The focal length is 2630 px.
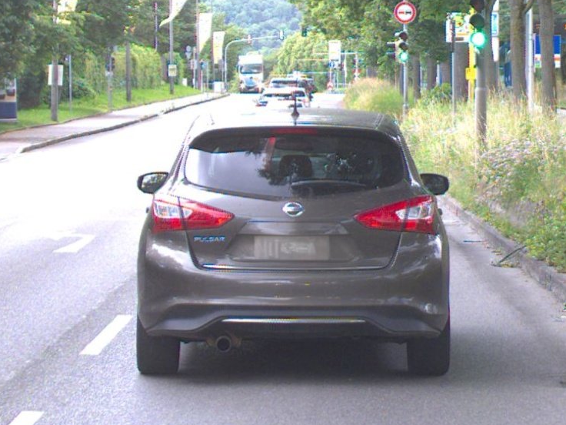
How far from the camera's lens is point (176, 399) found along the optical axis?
1397cm

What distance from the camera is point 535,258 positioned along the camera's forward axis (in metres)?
25.7

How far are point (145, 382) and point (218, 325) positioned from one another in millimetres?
1165

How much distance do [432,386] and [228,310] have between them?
1352 millimetres

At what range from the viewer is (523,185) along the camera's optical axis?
109ft

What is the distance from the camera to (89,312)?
19553 millimetres

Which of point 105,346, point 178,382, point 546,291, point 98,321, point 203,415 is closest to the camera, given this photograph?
point 203,415

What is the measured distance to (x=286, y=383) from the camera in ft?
48.2

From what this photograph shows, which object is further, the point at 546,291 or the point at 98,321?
the point at 546,291

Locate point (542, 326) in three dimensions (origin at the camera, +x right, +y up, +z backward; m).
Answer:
(1.82, -0.80, -18.50)

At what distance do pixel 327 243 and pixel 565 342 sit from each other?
394 cm

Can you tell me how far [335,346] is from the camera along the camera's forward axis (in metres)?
14.0

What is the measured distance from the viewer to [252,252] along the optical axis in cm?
1398

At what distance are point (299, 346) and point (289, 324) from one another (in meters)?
0.15

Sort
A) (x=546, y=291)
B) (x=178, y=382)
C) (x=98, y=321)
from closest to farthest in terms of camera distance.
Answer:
(x=178, y=382), (x=98, y=321), (x=546, y=291)

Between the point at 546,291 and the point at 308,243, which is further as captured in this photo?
the point at 546,291

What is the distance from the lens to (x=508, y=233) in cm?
3032

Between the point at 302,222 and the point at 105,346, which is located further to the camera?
the point at 105,346

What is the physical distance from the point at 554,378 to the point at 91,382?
2.65 meters

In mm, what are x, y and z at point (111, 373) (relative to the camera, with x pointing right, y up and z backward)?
(-989, -917, -15270)

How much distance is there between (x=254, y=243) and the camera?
13930mm

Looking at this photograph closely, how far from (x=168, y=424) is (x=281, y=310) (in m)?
1.30

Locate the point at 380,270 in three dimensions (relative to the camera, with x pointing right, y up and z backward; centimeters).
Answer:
(51, -31, -1397)
